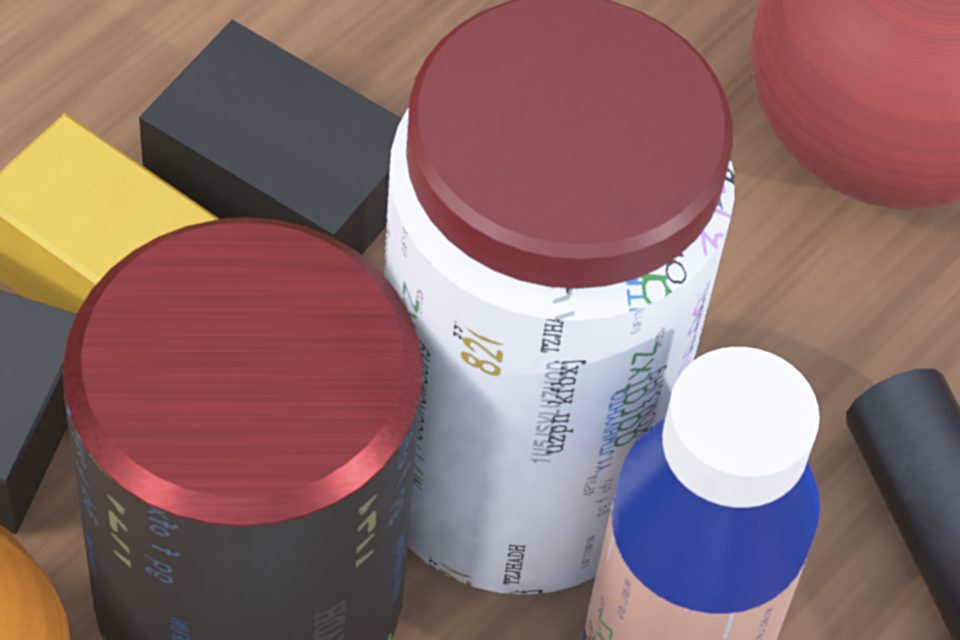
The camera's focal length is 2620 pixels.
I'd like the distance from the camera to the block @ [272, 140]. (Unit: inches)
Answer: 26.4 in
Find the real distance, not the image one, between pixel [220, 431] and pixel [686, 614]. (Unit: inches)
Answer: 4.3 in
So how far away from us is the jar @ [550, 272] in this picture (inches)?
Answer: 20.3 in
Looking at this photo, what's the depth of pixel [796, 69] (inches)?
Answer: 26.0 in
